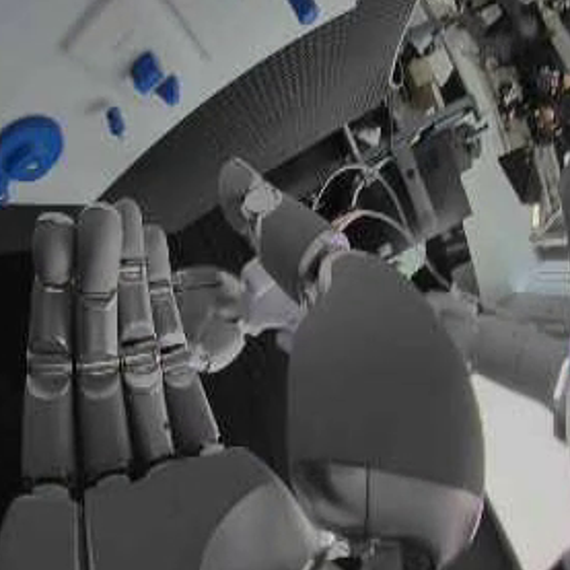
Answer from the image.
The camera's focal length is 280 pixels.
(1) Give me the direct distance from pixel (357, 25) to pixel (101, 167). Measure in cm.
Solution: About 33.5 cm.
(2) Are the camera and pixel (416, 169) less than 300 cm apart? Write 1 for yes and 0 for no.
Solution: 1
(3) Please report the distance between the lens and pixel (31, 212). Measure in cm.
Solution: About 22.4 cm.
